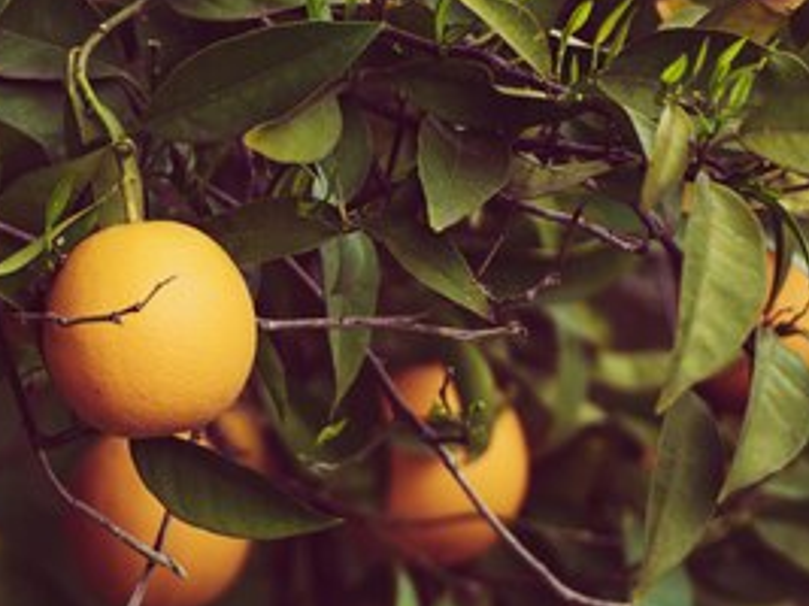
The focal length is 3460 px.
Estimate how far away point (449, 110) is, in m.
1.17
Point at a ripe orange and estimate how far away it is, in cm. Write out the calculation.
Location: (149, 328)
Edges: (128, 434), (174, 222)
Span in the image = √((174 − 128)² + (434 − 222)²) = 217 px
True span ≈ 7.2 cm
Depth = focal length × true span / span in the image = 3460 × 7.2 / 217 = 114.8 cm
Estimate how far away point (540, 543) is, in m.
1.49
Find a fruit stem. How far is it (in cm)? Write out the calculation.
Location: (107, 113)
Edges: (95, 28), (128, 222)
Span in the image = √((128 − 95)² + (222 − 28)²) = 197 px
True span ≈ 6.7 cm
Depth = focal length × true span / span in the image = 3460 × 6.7 / 197 = 117.7 cm
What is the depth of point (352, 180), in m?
1.20
